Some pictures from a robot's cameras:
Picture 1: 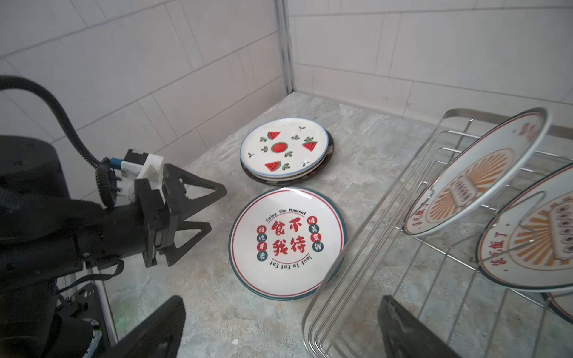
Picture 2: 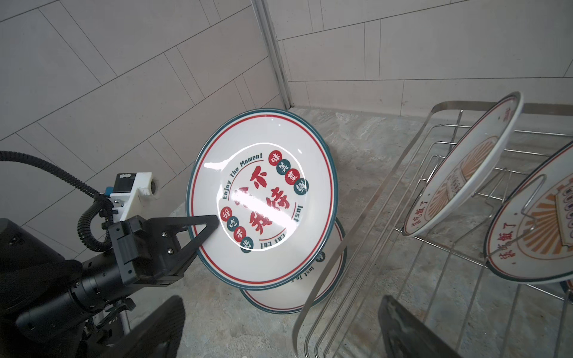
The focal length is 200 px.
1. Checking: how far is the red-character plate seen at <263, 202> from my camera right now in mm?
From the look of it, the red-character plate seen at <263, 202> is 251 millimeters from the camera.
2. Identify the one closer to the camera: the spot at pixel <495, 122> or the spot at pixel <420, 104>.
Between the spot at pixel <495, 122> and the spot at pixel <420, 104>, the lens is nearest to the spot at pixel <495, 122>.
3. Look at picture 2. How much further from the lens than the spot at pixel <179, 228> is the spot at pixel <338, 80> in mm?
The front-to-back separation from the spot at pixel <179, 228> back to the spot at pixel <338, 80> is 339 millimeters.
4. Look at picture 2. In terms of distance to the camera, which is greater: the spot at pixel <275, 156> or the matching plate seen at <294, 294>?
Measured from the camera, the farther of the spot at pixel <275, 156> and the matching plate seen at <294, 294> is the matching plate seen at <294, 294>.
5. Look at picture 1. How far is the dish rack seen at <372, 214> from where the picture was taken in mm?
The distance from the camera to the dish rack seen at <372, 214> is 356 millimeters.
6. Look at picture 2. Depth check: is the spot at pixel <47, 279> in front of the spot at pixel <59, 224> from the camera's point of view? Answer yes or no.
yes
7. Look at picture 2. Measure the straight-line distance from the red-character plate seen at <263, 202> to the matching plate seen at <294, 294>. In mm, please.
Measured point to point, the red-character plate seen at <263, 202> and the matching plate seen at <294, 294> are 153 millimeters apart.
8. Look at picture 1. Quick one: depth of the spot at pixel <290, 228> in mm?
The distance from the camera to the spot at pixel <290, 228> is 361 millimeters.
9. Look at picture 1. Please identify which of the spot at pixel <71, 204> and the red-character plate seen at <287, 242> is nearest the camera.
Weighing the spot at pixel <71, 204> against the red-character plate seen at <287, 242> for camera distance, the nearer is the spot at pixel <71, 204>.
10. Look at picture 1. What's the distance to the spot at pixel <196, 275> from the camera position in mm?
The spot at pixel <196, 275> has a depth from the camera of 347 millimeters.
